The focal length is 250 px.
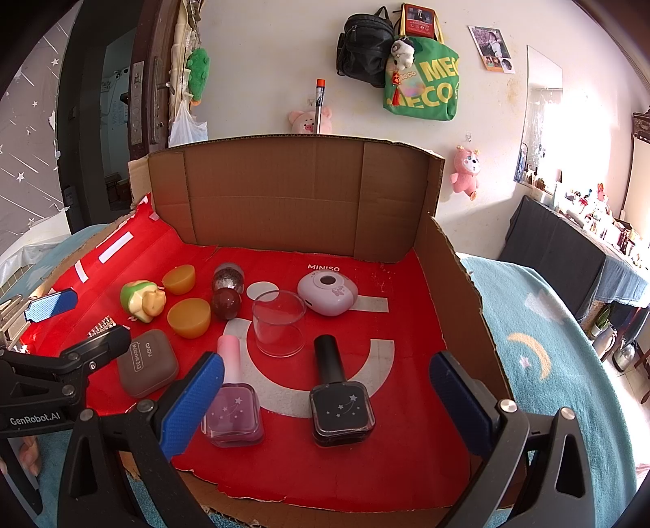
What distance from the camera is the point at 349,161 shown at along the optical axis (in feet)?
0.738

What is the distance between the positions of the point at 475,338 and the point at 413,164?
6.95 inches

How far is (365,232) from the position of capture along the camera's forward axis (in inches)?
10.43

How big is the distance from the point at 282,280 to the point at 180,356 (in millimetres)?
127

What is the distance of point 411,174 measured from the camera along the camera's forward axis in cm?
22.1

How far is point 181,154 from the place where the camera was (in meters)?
0.233

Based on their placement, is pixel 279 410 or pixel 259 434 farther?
pixel 279 410

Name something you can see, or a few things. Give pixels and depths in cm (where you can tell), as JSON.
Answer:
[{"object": "cardboard box", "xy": [284, 202], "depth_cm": 25.9}, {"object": "dark bench", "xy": [569, 252]}, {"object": "teal blanket", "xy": [540, 349]}, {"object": "pink polish bottle", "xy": [233, 399], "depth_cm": 12.2}, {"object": "clear cup", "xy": [278, 322]}, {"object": "black polish bottle", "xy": [339, 401], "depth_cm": 12.7}]

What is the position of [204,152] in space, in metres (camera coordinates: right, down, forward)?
(-0.138, -0.148, 0.231)

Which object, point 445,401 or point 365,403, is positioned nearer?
point 445,401

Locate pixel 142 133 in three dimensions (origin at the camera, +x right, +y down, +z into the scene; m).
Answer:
(-0.451, -0.366, 0.406)

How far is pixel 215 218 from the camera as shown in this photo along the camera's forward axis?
279 millimetres

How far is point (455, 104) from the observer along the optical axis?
0.730 meters

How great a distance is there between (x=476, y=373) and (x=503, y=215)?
137.4cm

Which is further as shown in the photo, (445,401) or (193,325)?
(193,325)

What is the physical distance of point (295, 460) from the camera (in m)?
0.112

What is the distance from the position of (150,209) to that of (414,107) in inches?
38.28

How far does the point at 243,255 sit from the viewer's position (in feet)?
0.932
